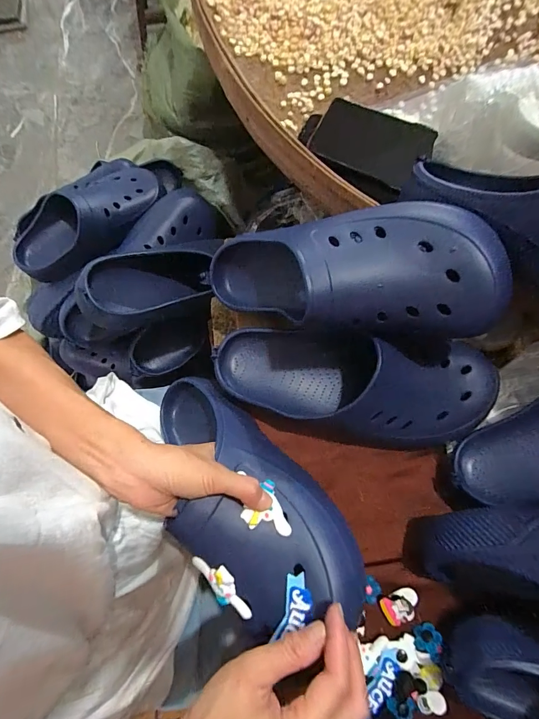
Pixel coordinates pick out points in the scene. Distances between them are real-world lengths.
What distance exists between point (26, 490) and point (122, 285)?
33.6cm

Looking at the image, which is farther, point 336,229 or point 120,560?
point 120,560

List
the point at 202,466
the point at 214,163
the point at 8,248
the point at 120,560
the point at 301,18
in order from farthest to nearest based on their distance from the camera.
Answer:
the point at 8,248
the point at 214,163
the point at 301,18
the point at 120,560
the point at 202,466

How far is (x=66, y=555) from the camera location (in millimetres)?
232

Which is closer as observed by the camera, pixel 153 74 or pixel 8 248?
pixel 153 74

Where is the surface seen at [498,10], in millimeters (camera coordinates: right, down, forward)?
(327, -498, 526)

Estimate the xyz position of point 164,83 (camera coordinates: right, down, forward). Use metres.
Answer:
(-0.318, -0.838, 1.120)

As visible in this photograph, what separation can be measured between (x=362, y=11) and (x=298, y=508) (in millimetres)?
653

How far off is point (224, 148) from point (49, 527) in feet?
3.949

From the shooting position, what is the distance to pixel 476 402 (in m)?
0.377

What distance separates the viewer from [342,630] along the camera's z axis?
257 millimetres

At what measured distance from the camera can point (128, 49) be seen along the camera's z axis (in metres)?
1.613

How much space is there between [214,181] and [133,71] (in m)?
1.207

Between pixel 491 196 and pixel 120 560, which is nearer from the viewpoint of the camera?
pixel 491 196

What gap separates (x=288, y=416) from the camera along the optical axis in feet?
1.236

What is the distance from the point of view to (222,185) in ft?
3.062

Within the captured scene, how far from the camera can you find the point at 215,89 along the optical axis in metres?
0.935

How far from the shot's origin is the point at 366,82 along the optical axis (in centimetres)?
51.0

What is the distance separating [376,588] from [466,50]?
0.691m

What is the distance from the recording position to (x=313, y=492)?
34.3 cm

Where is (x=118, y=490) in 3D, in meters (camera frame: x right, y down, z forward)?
(-0.118, 0.103, 0.289)

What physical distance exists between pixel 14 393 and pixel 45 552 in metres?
0.151

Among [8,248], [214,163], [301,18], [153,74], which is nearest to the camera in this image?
[301,18]
